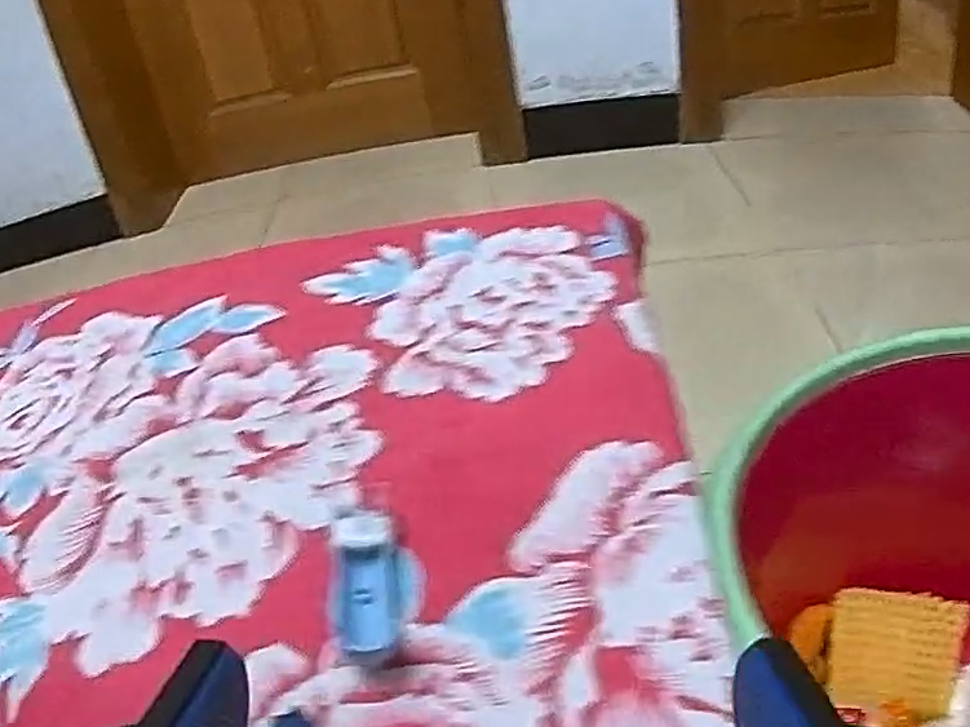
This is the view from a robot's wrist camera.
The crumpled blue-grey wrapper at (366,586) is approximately 0.029 metres in width.
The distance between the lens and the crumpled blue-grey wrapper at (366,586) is 0.258 metres.
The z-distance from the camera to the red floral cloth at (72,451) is 0.336 metres.
